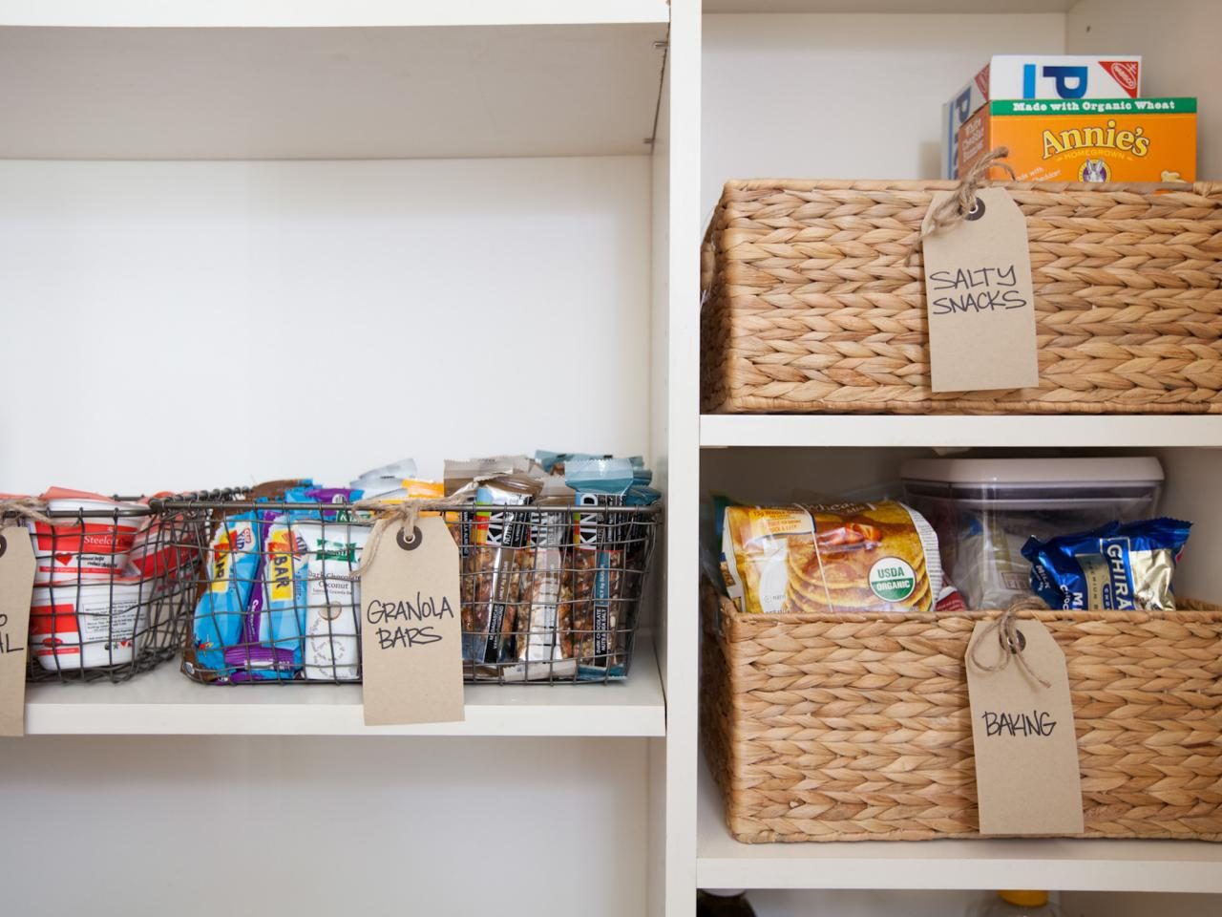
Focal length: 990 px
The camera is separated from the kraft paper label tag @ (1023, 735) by 57 cm.
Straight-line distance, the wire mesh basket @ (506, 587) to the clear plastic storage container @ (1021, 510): 33 cm.
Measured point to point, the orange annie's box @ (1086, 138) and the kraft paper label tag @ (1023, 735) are 37 cm apart.
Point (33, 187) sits 82 cm from the camera.
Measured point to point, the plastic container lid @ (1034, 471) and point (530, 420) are 38 cm apart.
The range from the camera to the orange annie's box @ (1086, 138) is 62 cm.
